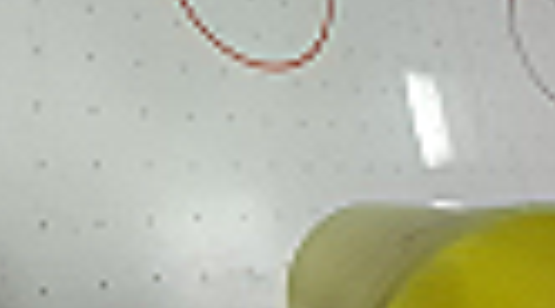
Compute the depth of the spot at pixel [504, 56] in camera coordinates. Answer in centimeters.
approx. 52 centimeters
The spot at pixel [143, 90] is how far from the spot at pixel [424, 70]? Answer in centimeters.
approx. 23 centimeters
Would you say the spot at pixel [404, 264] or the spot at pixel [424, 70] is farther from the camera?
the spot at pixel [424, 70]
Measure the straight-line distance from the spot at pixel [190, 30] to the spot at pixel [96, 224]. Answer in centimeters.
approx. 12 centimeters
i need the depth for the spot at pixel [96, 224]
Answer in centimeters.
approx. 26 centimeters
